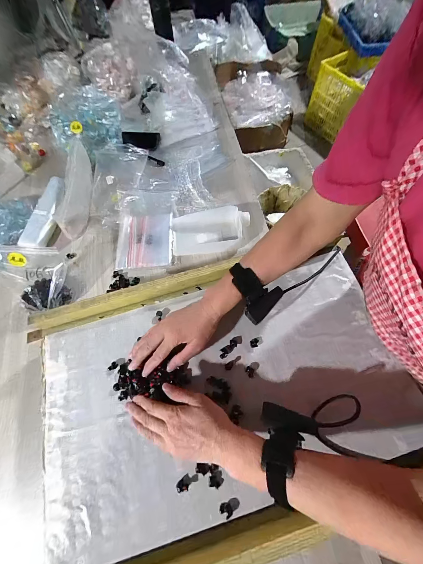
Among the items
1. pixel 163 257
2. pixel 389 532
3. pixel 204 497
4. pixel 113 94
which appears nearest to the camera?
pixel 389 532

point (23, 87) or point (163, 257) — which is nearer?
point (163, 257)

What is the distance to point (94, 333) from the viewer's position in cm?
43.3

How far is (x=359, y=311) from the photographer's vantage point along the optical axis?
0.43 meters

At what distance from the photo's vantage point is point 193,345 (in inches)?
14.59

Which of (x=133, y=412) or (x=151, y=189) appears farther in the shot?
(x=151, y=189)

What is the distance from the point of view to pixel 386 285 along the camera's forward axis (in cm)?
25.0

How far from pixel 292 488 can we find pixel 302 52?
2.82 m

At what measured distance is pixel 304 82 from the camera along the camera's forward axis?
1.88 metres

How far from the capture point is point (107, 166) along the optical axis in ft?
2.19

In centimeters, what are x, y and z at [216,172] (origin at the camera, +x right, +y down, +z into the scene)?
(1.3, -32.4, 70.0)

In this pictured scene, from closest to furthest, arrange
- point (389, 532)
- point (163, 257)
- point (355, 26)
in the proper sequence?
point (389, 532) → point (163, 257) → point (355, 26)

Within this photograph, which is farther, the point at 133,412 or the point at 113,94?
the point at 113,94

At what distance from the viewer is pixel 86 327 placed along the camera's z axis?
1.439 feet

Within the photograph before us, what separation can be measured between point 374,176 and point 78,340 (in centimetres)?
49.4

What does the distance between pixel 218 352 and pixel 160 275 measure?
0.26 meters

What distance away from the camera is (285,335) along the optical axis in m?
0.42

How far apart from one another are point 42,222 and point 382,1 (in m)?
2.26

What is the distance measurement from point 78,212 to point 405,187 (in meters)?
0.62

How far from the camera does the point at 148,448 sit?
0.36 m

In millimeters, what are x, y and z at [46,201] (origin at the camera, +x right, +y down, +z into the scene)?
(-439, -213, 628)

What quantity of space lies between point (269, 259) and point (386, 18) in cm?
214.4

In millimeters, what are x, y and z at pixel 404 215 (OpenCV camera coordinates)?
(169, -58, 207)
